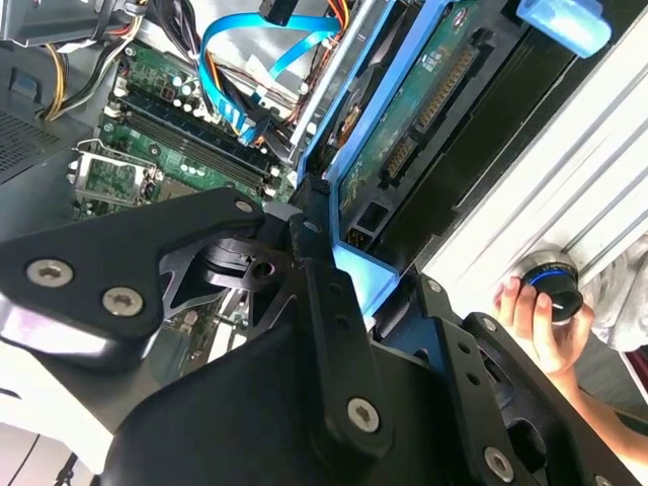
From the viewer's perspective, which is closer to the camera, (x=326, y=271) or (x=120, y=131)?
(x=326, y=271)

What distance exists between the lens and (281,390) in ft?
0.224

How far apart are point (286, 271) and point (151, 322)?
1.81 inches

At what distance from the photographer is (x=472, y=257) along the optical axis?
0.445 m

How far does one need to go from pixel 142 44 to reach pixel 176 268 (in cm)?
31.3

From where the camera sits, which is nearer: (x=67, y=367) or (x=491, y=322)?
(x=67, y=367)

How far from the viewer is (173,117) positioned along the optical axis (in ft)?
1.090

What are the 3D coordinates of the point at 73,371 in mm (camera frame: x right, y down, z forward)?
(-38, 20, 61)

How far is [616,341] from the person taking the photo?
743mm

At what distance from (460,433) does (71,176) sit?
0.385 metres

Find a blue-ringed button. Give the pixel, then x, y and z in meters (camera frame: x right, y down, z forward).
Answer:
[552, 285], at (0.240, 0.046, 0.415)

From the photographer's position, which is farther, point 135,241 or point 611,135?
point 611,135

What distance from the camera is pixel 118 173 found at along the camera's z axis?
380 millimetres

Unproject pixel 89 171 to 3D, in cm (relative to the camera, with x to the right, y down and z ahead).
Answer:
(-21.6, -6.5, 37.0)

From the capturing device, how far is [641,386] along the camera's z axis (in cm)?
84.6

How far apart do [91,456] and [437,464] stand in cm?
5.6

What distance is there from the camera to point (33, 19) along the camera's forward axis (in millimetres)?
207

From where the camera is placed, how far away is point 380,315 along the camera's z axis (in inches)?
5.05
